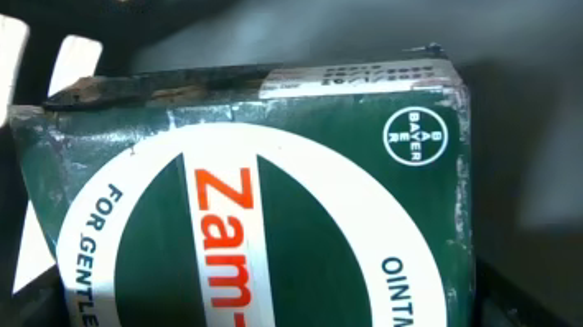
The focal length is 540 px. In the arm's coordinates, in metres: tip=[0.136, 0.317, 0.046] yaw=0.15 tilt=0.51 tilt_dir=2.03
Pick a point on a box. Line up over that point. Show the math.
Box: at (247, 189)
Going straight down, the gripper lands at: (255, 287)
Gap right in the image: about 0.002 m
Gap up in the image: about 0.021 m
Image right, in the arm's axes = (cos(yaw), sin(yaw)) = (cos(0.15), sin(0.15)) = (0.989, 0.149)
Image up, in the arm's axes = (-sin(yaw), cos(yaw)) = (-0.149, 0.989)
Move = gap right * image right + gap up * image up = 0.002 * (0.989, 0.149) + 0.021 * (-0.149, 0.989) = (-0.001, 0.021) m
New position = tip + move = (0.136, 0.317) + (-0.001, 0.021) = (0.135, 0.338) m
Length of the move = sqrt((-0.001)^2 + 0.021^2) = 0.021 m
Lined up already (within 0.02 m)? 0.021 >= 0.02, so no
